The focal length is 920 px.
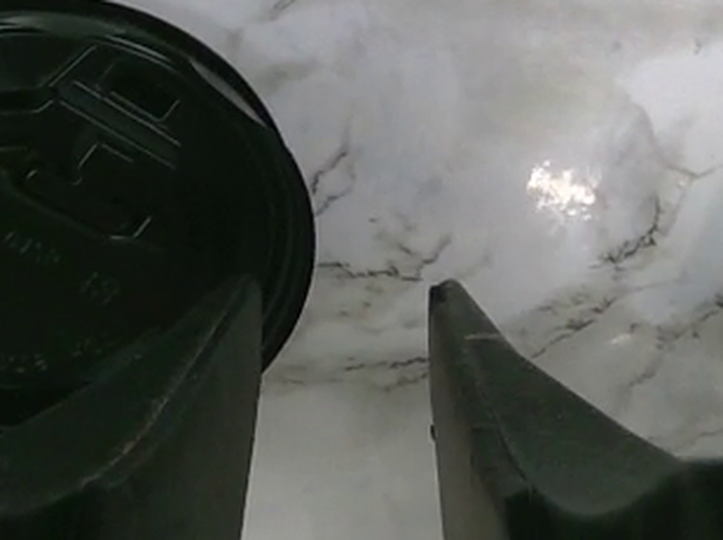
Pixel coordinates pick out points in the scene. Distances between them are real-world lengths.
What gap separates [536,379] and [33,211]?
0.330ft

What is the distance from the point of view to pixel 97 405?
0.312ft

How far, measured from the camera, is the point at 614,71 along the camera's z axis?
0.634 ft

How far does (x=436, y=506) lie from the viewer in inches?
9.24

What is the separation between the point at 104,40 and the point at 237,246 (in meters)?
0.045

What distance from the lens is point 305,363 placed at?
206mm

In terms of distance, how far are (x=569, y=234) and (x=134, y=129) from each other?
101 millimetres

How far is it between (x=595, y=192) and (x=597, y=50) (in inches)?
1.30

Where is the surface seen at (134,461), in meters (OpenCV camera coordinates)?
(-0.019, 0.016, 0.079)

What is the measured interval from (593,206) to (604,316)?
0.030 metres

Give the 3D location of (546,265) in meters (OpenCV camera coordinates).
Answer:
(0.043, -0.001, 0.211)

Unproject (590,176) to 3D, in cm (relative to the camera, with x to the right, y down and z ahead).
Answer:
(5.2, -2.1, 20.4)

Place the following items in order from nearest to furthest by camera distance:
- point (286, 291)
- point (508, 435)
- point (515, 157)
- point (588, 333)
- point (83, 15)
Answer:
1. point (508, 435)
2. point (83, 15)
3. point (286, 291)
4. point (515, 157)
5. point (588, 333)

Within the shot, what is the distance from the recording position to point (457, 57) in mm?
183

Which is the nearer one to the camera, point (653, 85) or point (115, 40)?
point (115, 40)

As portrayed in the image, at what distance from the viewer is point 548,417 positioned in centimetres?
9.1

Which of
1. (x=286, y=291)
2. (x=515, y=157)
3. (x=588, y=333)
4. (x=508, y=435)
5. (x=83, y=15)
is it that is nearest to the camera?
(x=508, y=435)

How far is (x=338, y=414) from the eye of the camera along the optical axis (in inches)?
8.46

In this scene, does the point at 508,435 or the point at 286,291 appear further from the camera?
the point at 286,291

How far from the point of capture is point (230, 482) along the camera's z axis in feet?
0.378

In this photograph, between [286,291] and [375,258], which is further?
[375,258]

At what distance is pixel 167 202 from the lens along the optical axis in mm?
168

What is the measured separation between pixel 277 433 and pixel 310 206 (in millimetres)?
63
